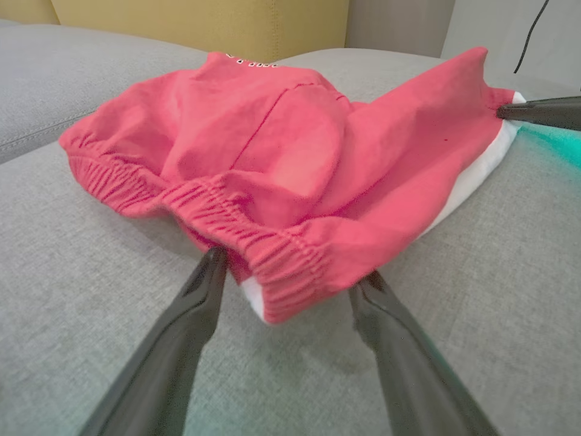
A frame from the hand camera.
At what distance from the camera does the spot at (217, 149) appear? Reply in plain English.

The camera sees the spot at (217, 149) at a depth of 14.1 cm.

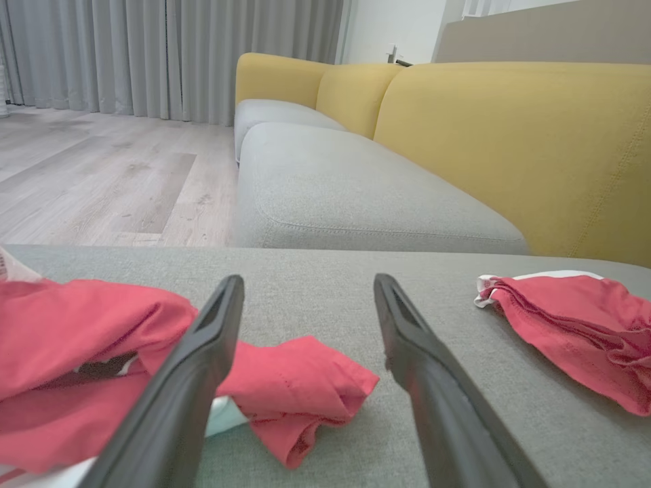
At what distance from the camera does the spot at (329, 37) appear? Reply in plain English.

The camera sees the spot at (329, 37) at a depth of 323.0 cm.

